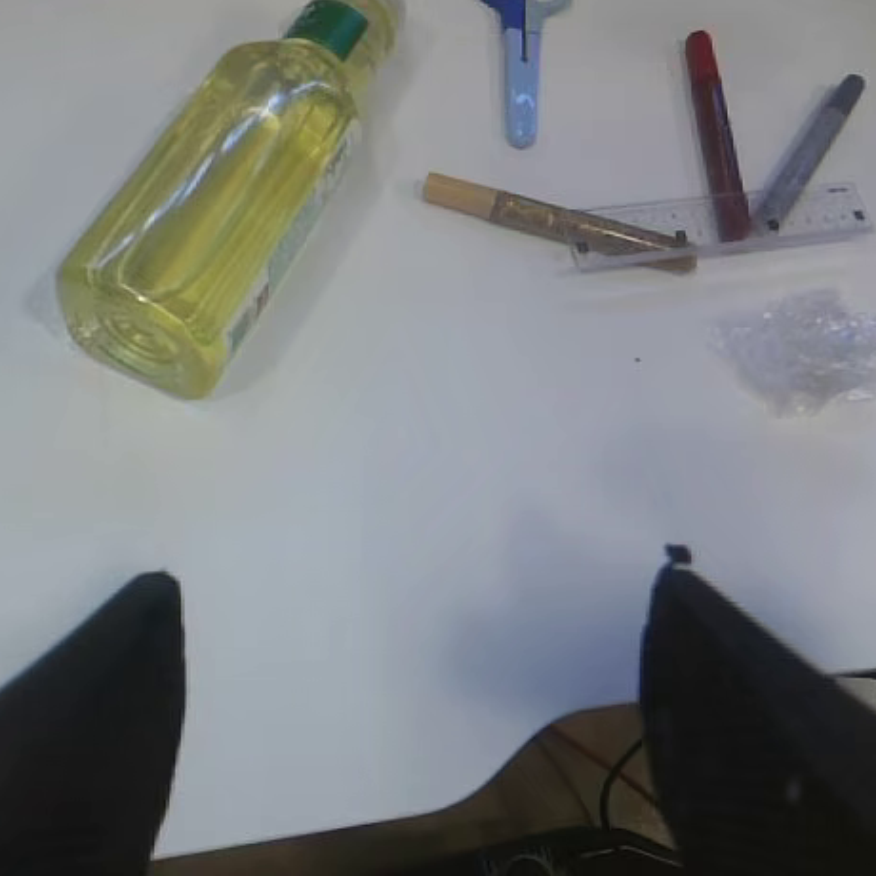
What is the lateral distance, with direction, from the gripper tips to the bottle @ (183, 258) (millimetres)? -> left: 77 millimetres
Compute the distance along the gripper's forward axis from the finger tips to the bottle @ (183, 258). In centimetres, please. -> 21.0 centimetres
